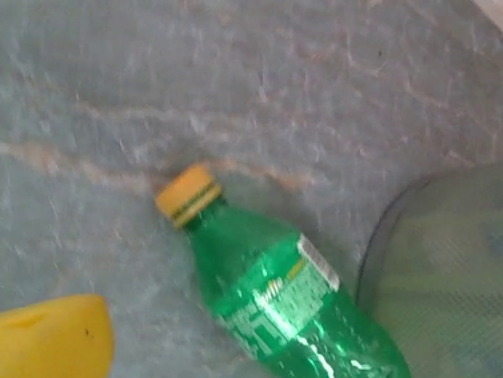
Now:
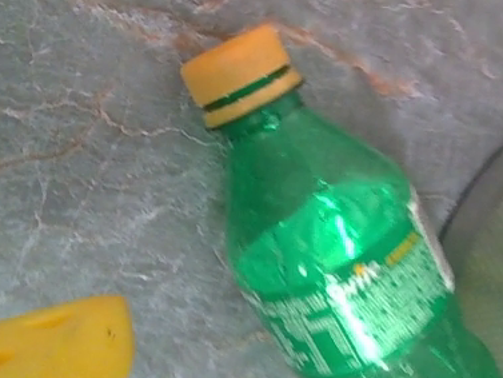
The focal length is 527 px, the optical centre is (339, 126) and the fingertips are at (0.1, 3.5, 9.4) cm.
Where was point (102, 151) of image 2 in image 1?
[120, 258]
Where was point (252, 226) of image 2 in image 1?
[211, 277]
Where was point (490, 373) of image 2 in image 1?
[378, 336]
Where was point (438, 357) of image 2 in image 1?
[333, 329]
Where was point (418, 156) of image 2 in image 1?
[327, 222]
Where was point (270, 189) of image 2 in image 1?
[216, 253]
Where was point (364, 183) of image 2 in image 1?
[268, 237]
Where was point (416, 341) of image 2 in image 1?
[315, 320]
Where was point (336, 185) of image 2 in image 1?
[251, 242]
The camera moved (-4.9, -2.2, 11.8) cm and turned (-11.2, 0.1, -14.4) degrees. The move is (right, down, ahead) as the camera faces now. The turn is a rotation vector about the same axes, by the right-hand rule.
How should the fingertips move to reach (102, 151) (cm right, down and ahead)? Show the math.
Match in image 1: (120, 258)
Lens distortion: small
Without the rotation = (120, 258) rotated by (11.2, -0.1, 14.4) degrees = (110, 96)
Shift in y = 96 - 151 = -55 px
Pixels from centre = 96 - 126 = -30 px
Depth = (focal length × move down - pixels from centre × move ahead) / shift = (527 × (-2.2) - (-30) × 11.8) / (-55) = (-1159.4 - (-354)) / (-55) = -805.4 / (-55) = 14.6 cm
Right of the camera = (x - centre x) × depth / focal length = (102 - 339) × 14.6 / 527 = -6.6 cm
Down from the camera = (y - centre y) × depth / focal length = (151 - 126) × 14.6 / 527 = 0.7 cm
Offset = (right, down, depth) - fingertips = (-6.6, 0.7, 14.6) - (0.1, 3.5, 9.4) = (-6.7, -2.8, 5.2) cm
Would closing now pinch that exact spot? no
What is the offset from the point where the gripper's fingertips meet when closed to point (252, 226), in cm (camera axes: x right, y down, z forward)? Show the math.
Match in image 1: (211, 277)
Lens distortion: small
Without the rotation = (211, 277) rotated by (11.2, -0.1, 14.4) degrees = (194, 136)
Shift in y = 136 - 226 = -90 px
Pixels from centre = 136 - 126 = 10 px
Depth = (focal length × move down - pixels from centre × move ahead) / shift = (527 × (-2.2) - 10 × 11.8) / (-90) = (-1159.4 - 118) / (-90) = -1277.4 / (-90) = 14.2 cm
Right of the camera = (x - centre x) × depth / focal length = (252 - 339) × 14.2 / 527 = -2.3 cm
Down from the camera = (y - centre y) × depth / focal length = (226 - 126) × 14.2 / 527 = 2.7 cm
Offset = (right, down, depth) - fingertips = (-2.3, 2.7, 14.2) - (0.1, 3.5, 9.4) = (-2.4, -0.8, 4.8) cm
Would closing now pinch that exact spot? no
